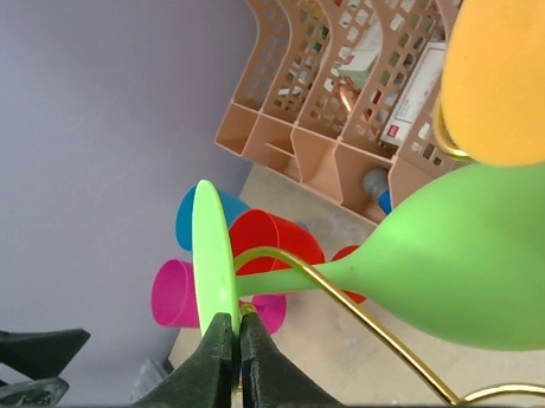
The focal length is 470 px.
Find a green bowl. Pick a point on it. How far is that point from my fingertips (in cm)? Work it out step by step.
Where the fingertips would meet: at (237, 320), depth ≈ 15.0 cm
Green bowl: at (494, 259), depth ≈ 15.2 cm
Forward = object depth - fingertip depth = 15.2 - 15.0 = 0.2 cm
Right of the fingertips ≈ 8.5 cm
Down from the fingertips ≈ -2.0 cm
Total distance = √(forward² + right² + down²) = √(0.2² + 8.5² + (-2.0)²) = 8.7 cm
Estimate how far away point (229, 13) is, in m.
0.674
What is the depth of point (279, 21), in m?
0.648
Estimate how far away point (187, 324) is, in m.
0.559
